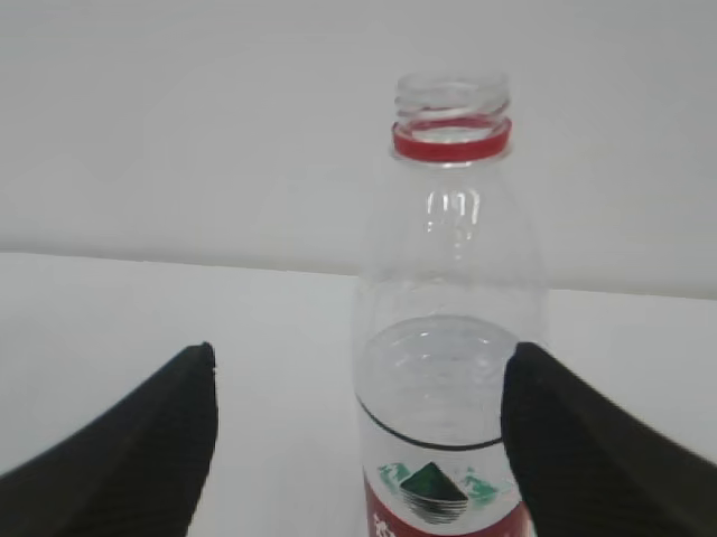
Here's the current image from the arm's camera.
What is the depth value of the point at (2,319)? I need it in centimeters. 45.4 centimeters
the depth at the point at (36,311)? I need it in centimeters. 46.0 centimeters
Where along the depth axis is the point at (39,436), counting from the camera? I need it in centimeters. 33.8 centimeters
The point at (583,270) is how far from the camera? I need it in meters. 0.437 meters
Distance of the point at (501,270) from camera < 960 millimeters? Yes
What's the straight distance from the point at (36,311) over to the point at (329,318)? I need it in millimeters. 248 millimeters
